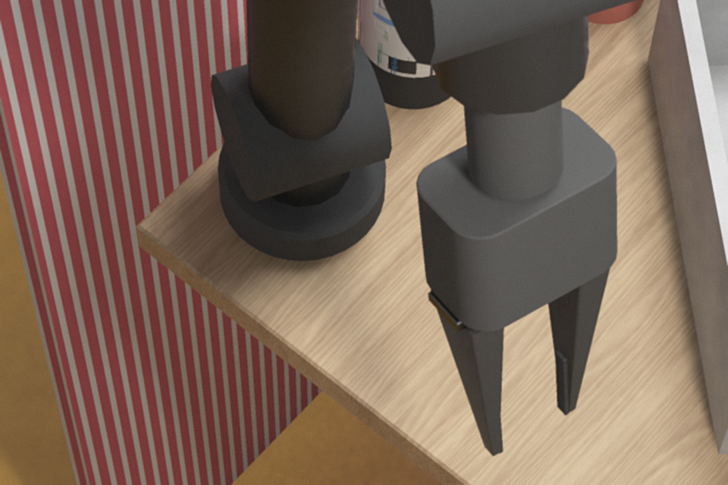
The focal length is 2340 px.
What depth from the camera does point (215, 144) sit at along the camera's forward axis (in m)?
1.851

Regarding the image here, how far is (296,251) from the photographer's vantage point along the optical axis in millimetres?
1525

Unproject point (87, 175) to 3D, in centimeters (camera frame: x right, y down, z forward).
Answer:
(-20.1, -4.9, 170.1)

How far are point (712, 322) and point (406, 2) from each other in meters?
0.605

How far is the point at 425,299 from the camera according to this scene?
1527 millimetres

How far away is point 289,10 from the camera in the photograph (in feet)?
4.305

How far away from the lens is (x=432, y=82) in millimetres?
1573

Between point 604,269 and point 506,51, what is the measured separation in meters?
0.165

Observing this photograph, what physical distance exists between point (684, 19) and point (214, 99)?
11.96 inches

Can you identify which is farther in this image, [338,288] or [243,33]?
[243,33]

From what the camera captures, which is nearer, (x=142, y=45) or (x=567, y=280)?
(x=567, y=280)

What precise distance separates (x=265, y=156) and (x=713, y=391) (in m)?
0.319

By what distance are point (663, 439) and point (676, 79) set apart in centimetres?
23.5

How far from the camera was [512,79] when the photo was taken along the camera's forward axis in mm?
934

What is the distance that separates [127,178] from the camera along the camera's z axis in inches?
69.21

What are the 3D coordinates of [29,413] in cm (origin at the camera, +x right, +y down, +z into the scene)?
(-34.9, 17.8, 244.3)

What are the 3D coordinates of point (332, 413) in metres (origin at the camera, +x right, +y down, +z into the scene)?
(-0.033, 0.179, 2.447)

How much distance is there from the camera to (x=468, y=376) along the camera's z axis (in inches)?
42.97

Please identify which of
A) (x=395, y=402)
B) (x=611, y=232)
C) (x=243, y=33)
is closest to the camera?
(x=611, y=232)

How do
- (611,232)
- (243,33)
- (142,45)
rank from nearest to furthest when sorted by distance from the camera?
(611,232) → (142,45) → (243,33)

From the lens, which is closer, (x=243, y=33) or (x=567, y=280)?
(x=567, y=280)

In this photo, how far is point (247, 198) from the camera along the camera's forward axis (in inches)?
59.92

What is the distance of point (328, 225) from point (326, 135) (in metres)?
0.085
